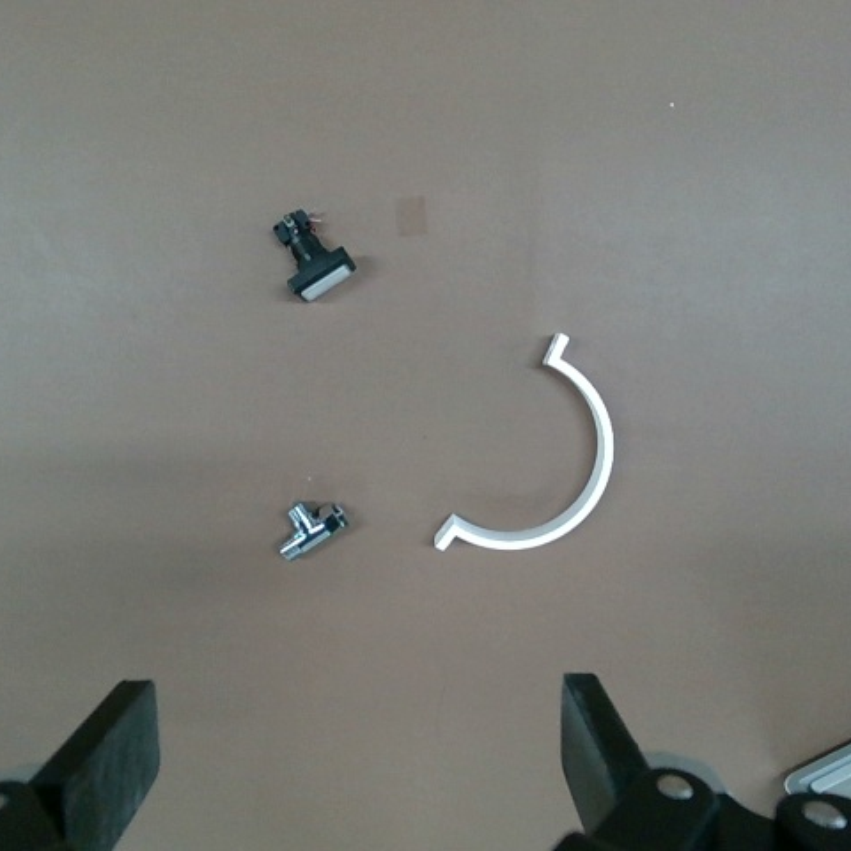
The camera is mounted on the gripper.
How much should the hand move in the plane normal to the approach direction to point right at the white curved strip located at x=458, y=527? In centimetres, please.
It's 5.1 cm right and 4.6 cm down.
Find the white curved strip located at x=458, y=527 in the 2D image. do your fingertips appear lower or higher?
The fingertips are lower in the 2D image.
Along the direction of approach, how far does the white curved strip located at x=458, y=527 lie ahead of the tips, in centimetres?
Looks like 38.1 cm.
